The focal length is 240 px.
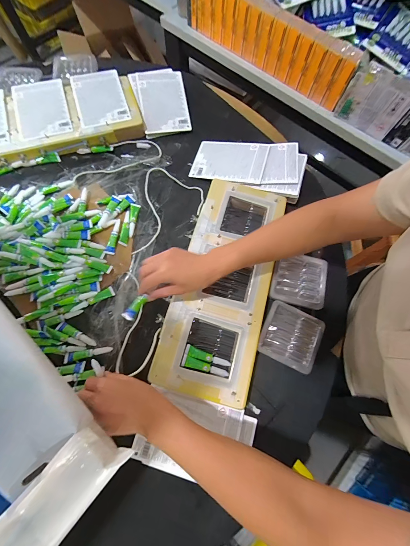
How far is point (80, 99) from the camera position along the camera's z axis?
1.840ft

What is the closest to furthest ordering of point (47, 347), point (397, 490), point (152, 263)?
point (152, 263) < point (47, 347) < point (397, 490)

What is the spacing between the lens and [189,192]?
0.556 metres

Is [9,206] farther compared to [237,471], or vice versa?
[9,206]

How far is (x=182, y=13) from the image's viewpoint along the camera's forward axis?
72.2 cm

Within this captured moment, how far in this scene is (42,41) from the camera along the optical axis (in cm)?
176.6

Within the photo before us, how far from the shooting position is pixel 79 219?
0.492 meters

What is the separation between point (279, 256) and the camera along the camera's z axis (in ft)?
1.284

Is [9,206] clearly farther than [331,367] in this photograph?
Yes

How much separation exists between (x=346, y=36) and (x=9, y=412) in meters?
0.972

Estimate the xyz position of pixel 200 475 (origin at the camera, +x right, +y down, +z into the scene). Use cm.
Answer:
(-0.5, 24.3, 28.6)

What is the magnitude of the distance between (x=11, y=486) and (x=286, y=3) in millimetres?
1018

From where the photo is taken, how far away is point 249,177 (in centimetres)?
52.9

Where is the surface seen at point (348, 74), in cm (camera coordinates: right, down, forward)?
(33.2, -45.9, 55.1)

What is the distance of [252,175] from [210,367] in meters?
0.409

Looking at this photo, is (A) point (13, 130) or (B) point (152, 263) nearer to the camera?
(B) point (152, 263)

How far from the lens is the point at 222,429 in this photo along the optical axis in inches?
15.80

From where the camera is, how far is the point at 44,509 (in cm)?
24.1

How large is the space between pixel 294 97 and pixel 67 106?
22.95 inches

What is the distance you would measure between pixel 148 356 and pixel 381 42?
0.874 m

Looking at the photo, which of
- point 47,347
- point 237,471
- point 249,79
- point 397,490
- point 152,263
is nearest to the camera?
point 237,471

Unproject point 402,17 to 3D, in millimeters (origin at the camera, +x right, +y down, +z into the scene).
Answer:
(471, -610, 568)

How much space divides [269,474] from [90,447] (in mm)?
207
